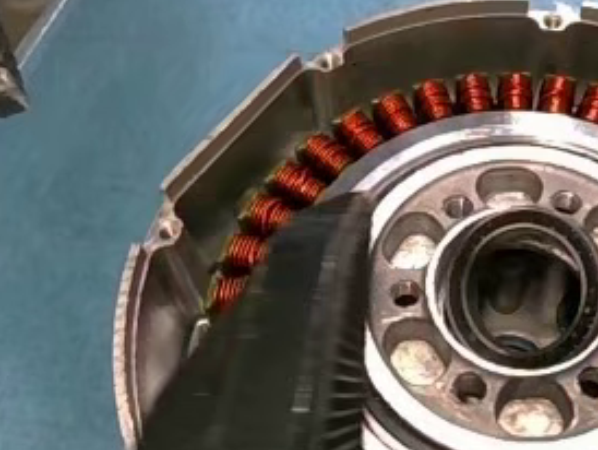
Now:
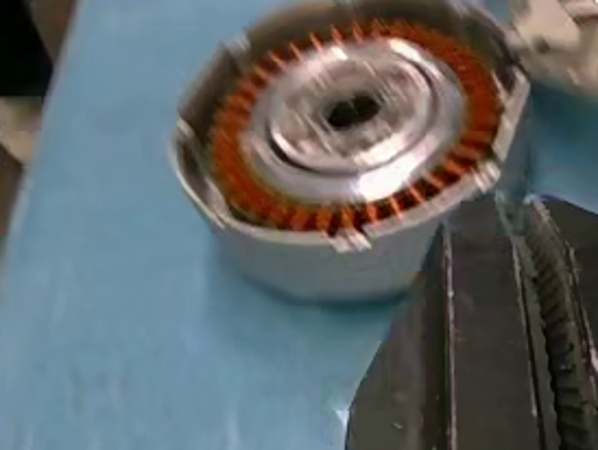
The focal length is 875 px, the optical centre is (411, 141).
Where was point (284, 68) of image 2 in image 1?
[407, 135]
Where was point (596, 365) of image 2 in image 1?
on the gripper
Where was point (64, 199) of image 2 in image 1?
out of view
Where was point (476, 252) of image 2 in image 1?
on the gripper
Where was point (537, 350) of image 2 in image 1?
on the gripper
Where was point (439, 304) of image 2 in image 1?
on the gripper
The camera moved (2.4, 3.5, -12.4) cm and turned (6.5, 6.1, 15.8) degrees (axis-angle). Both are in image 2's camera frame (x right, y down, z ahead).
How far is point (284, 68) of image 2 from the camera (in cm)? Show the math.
Match in image 1: (407, 135)
Lens distortion: small
Without the rotation = (407, 135) rotated by (-6.5, -6.1, -15.8) degrees = (326, 248)
Disparity in y = 248 - 68 = 180 px
Pixels from centre = 248 - 141 = 107 px
Depth = (focal length · move down - pixels from centre · move ahead) / disparity = (875 · 3.5 - 107 · (-12.4)) / 180 = (3062.5 - (-1326.8)) / 180 = 4389.3 / 180 = 24.4 cm
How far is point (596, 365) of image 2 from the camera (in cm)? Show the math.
Match in image 1: it moves with the camera, so can't triangulate
Estimated depth ≈ 6.8 cm
